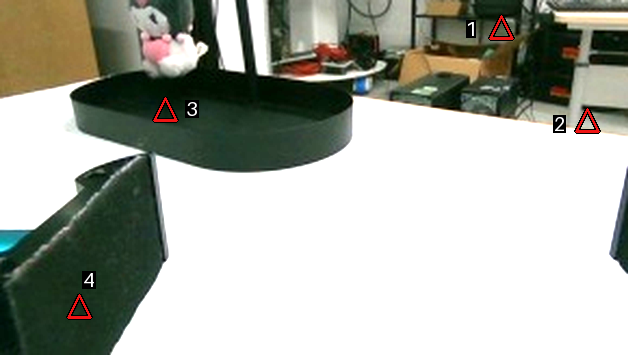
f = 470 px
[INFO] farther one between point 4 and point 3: point 3
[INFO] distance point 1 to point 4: 3186 millimeters
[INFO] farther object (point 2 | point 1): point 1
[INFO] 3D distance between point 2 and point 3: 2422 millimeters
